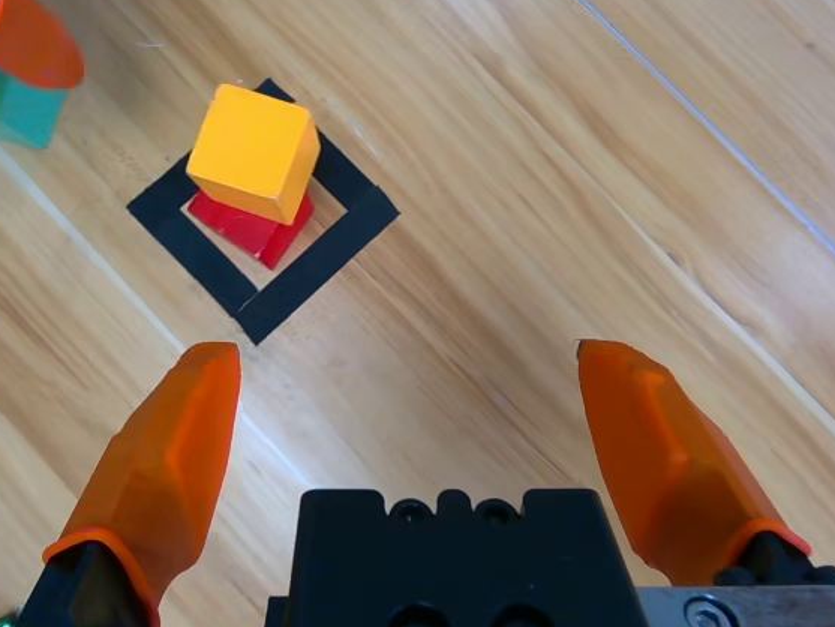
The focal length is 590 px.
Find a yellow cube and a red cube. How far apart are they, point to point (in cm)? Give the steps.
Yellow cube: pixel (252, 143), depth ≈ 22.9 cm
Red cube: pixel (243, 228), depth ≈ 26.8 cm
Difference across the image ≈ 3.0 cm
Depth difference = 26.8 - 22.9 = 3.9 cm
Distance = √(difference across the image² + depth difference²) = √(3.0² + 3.9²) = 4.9 cm
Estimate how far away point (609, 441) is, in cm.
13.1
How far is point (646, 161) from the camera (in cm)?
31.3
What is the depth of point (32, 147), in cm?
31.0
